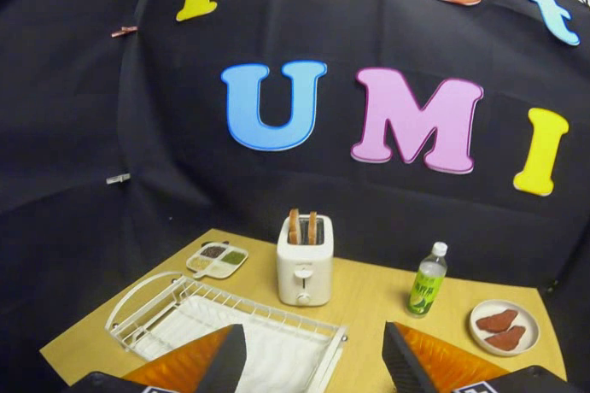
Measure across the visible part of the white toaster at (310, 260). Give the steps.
True size ≈ 11.4 cm
Edge pixels: (277, 260), (332, 260)
Apparent size = 332 - 277 = 55 px
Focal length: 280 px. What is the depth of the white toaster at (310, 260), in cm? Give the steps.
Depth = focal length × true size / apparent size = 280 × 11.4 / 55 = 58.0 cm
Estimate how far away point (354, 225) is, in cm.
84.4
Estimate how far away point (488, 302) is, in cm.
58.8
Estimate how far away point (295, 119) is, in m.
0.745
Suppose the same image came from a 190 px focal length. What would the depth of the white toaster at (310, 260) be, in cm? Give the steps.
Depth = focal length × true size / apparent size = 190 × 11.4 / 55 = 39.4 cm
